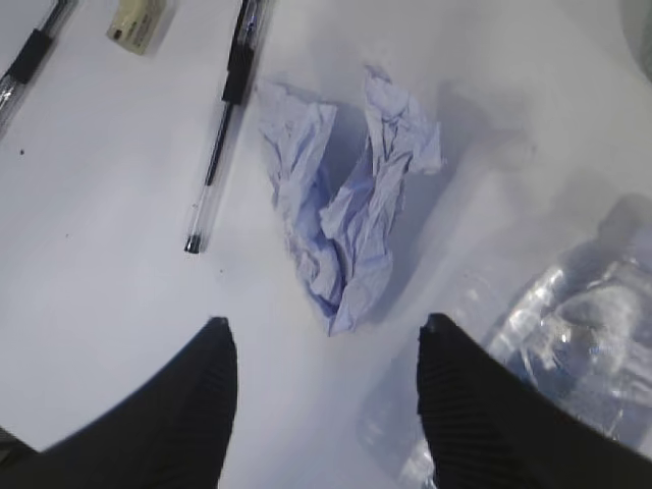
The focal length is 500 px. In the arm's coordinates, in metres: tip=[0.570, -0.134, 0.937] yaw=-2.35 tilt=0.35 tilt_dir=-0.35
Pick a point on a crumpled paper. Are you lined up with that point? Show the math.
Crumpled paper: at (346, 219)
Spot straight below the gripper: (353, 255)
Gap right in the image ≈ -0.003 m
Gap up in the image ≈ 0.016 m
Image right, in the arm's axes = (cos(yaw), sin(yaw)) = (cos(-2.35), sin(-2.35)) = (-0.703, -0.711)
Image up, in the arm's axes = (-sin(yaw), cos(yaw)) = (0.711, -0.703)
Move = gap right * image right + gap up * image up = -0.003 * (-0.703, -0.711) + 0.016 * (0.711, -0.703) = (0.013, -0.009) m
New position = tip + move = (0.570, -0.134) + (0.013, -0.009) = (0.583, -0.143) m
Length of the move = sqrt(0.013^2 + (-0.009)^2) = 0.016 m
Lined up (within 0.02 m)? 0.016 < 0.02, so yes
